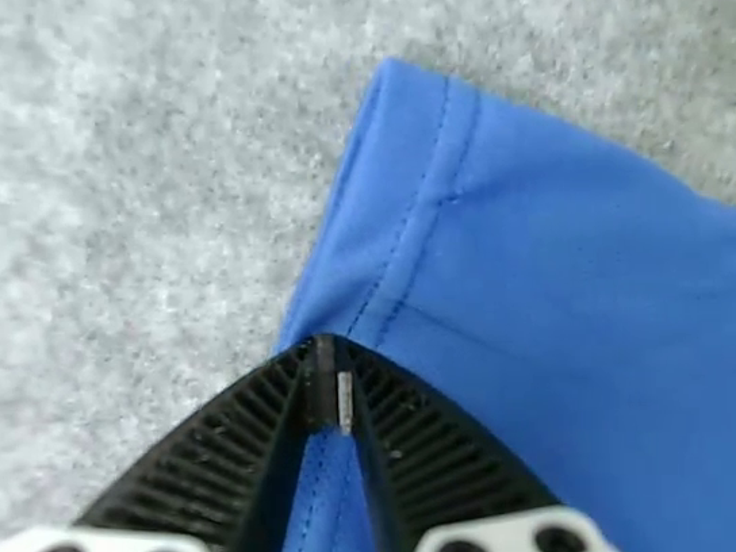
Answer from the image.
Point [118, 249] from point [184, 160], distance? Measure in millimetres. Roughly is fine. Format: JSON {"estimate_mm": 22}
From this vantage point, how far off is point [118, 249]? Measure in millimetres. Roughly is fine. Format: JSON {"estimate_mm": 120}
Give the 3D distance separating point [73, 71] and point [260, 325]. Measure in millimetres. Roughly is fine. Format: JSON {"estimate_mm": 60}
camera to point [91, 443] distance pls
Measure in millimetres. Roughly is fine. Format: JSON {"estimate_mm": 129}
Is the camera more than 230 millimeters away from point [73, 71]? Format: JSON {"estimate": false}
